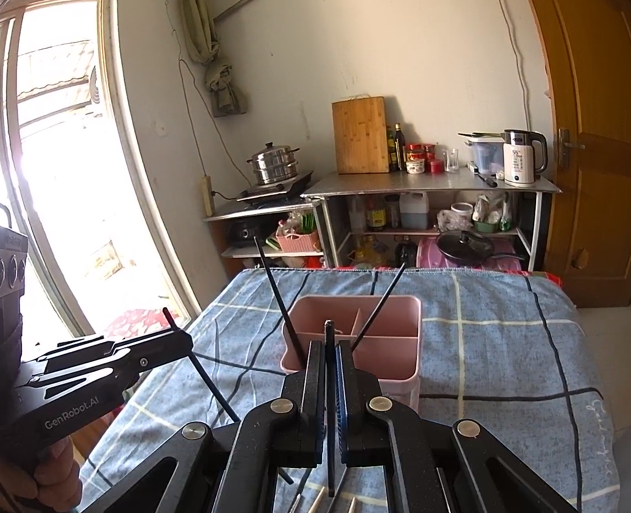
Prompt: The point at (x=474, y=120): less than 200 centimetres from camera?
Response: Yes.

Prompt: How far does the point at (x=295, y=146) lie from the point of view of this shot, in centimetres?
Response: About 168.5 centimetres.

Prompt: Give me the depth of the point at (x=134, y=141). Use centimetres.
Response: About 112.3 centimetres.

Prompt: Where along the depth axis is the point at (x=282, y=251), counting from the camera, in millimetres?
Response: About 1519 millimetres.

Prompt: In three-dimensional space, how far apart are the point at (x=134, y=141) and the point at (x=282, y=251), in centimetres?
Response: About 100.9 centimetres.

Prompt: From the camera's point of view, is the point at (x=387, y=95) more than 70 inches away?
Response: No.

